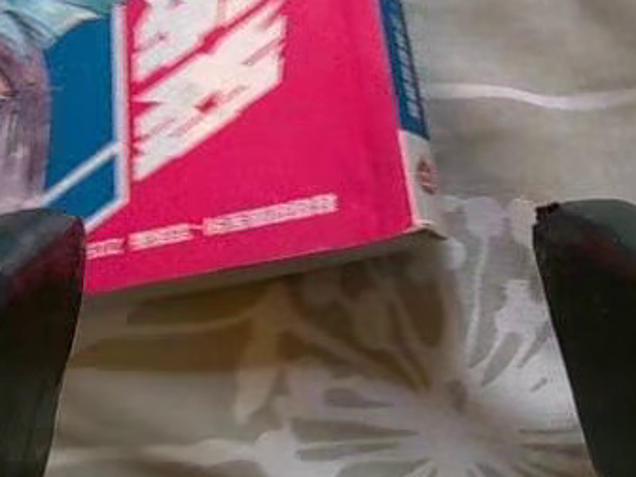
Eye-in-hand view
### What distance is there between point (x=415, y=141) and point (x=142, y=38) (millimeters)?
~56 mm

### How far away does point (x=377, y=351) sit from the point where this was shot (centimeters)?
~12.9 cm

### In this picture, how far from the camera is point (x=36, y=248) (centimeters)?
~7.9 cm

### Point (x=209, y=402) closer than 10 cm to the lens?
Nope

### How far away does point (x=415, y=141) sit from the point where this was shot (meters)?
~0.120 m

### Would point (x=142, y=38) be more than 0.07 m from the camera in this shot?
Yep

